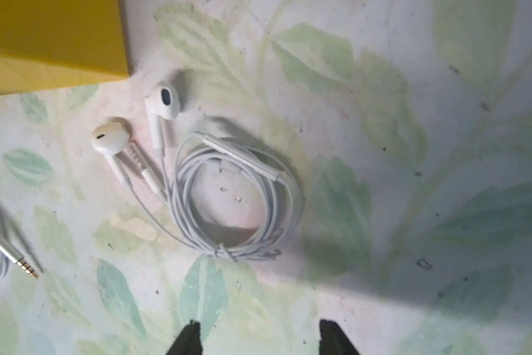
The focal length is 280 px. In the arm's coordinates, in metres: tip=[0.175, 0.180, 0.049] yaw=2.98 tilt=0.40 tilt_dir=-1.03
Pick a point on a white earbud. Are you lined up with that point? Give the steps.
White earbud: at (162, 105)
Where the gripper would land: (276, 275)
Error right in the image ≈ -0.051 m
Error up in the image ≈ 0.074 m
Image right, in the arm's axes = (cos(yaw), sin(yaw)) = (cos(2.98), sin(2.98)) = (-0.987, 0.161)
Image up, in the arm's axes = (-sin(yaw), cos(yaw)) = (-0.161, -0.987)
Move = error right × image right + error up × image up = -0.051 × (-0.987, 0.161) + 0.074 × (-0.161, -0.987) = (0.038, -0.081) m
Target = tip + move = (0.175, 0.180) + (0.038, -0.081) = (0.213, 0.099) m
Distance to move = √(0.038² + (-0.081)²) = 0.089 m
Lined up (within 0.02 m)? 0.089 ≥ 0.02, so no
